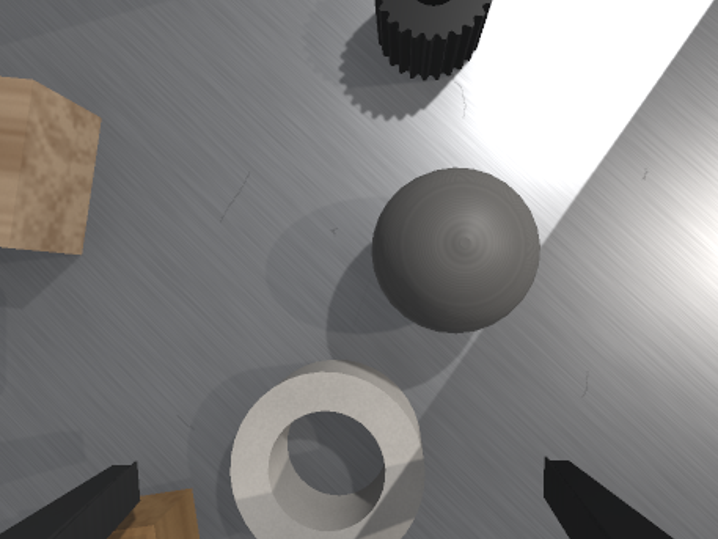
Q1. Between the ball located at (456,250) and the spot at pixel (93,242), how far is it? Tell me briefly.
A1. ~12.2 cm

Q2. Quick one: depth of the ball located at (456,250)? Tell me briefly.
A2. The depth is 8.7 cm.

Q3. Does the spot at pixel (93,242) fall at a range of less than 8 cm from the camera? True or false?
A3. false

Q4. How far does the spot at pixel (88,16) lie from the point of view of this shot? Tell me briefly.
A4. Roughly 14.5 cm.

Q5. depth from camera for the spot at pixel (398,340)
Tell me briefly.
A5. Close to 13.0 cm.

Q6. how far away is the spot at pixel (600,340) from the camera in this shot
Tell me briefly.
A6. Estimated at 12.3 cm.

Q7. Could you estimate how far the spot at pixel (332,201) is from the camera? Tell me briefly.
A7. 13.4 cm, roughly.

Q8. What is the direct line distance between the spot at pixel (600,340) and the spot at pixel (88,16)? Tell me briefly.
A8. approx 19.9 cm

